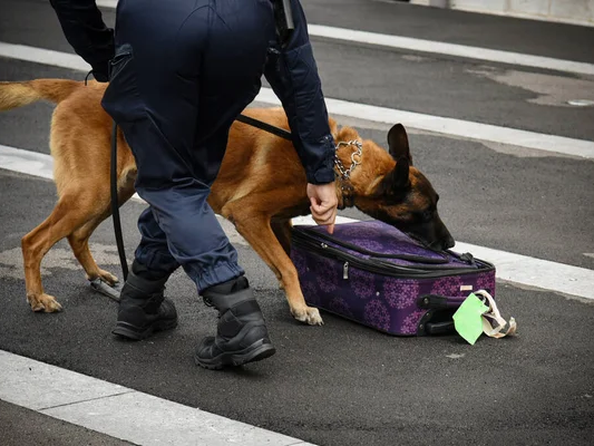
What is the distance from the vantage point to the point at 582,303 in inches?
392

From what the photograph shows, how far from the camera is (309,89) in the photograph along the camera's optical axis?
7796mm

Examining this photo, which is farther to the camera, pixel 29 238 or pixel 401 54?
pixel 401 54

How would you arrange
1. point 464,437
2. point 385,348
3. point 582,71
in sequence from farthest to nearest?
point 582,71 → point 385,348 → point 464,437

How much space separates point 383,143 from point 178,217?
794 cm

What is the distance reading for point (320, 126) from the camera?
7.94 m

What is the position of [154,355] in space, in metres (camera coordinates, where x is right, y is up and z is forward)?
(-0.61, -0.56, 8.60)

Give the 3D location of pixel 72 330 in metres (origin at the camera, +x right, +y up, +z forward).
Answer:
(-1.00, -0.48, 9.06)

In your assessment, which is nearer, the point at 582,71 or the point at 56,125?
the point at 56,125

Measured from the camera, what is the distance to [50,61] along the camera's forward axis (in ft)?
66.6

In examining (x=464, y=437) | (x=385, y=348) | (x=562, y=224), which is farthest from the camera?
(x=562, y=224)

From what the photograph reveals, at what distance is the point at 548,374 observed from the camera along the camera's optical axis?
8.40 metres

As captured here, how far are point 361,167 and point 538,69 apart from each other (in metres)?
12.4

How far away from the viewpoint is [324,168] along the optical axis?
7993 mm

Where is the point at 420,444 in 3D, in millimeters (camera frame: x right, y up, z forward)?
(436, -780, 7141)

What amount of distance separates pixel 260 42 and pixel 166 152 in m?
0.55

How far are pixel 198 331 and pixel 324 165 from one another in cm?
145

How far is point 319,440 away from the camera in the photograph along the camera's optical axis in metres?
7.14

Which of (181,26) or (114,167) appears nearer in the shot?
(181,26)

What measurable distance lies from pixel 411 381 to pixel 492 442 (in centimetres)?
104

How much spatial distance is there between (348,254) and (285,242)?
801 mm

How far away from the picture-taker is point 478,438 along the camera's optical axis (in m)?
7.23

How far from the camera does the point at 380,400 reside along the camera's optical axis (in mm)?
7827
